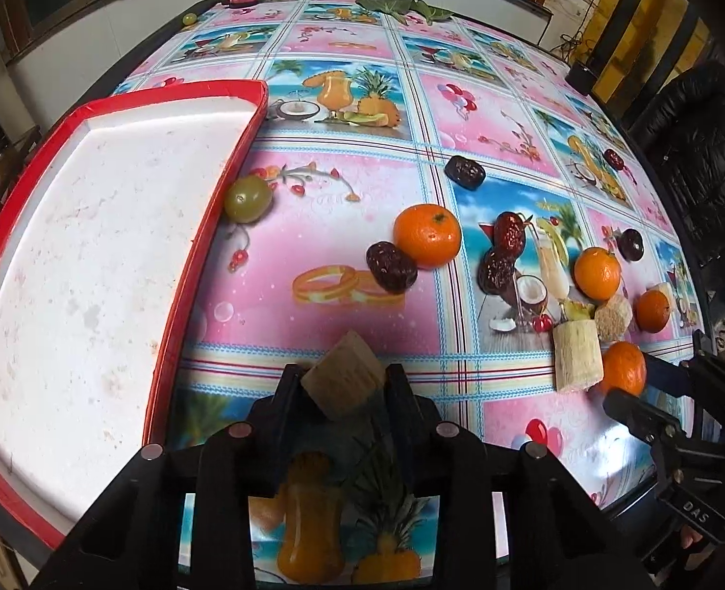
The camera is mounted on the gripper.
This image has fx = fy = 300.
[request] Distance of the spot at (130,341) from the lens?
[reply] 11.3 centimeters
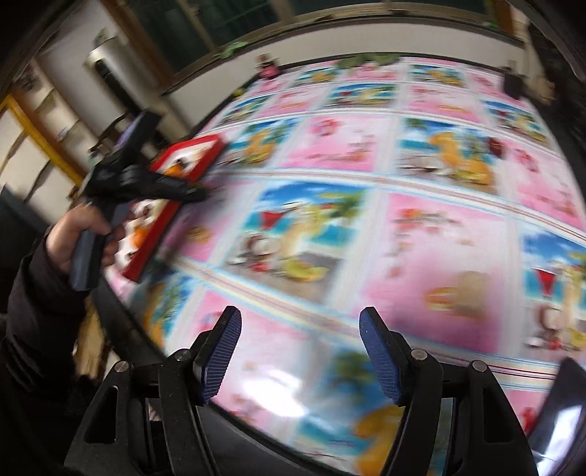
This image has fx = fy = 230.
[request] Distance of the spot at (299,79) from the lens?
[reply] 46.1 centimeters
